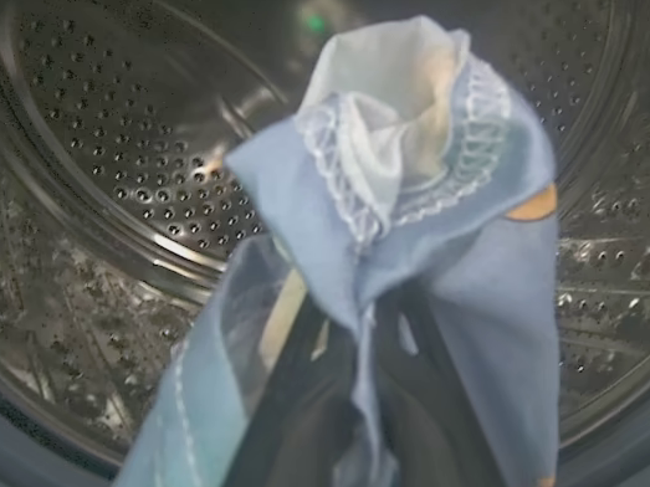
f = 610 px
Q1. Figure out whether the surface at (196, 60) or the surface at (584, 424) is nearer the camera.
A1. The surface at (584, 424)

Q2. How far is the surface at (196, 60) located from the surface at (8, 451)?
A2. 25.7cm

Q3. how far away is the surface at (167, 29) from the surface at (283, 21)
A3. 7.4cm

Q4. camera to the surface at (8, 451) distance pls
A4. 22.1cm

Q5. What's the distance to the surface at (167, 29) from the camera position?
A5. 38.5cm

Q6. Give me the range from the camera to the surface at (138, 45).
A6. 39.1cm

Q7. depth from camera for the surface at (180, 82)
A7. 40.3cm

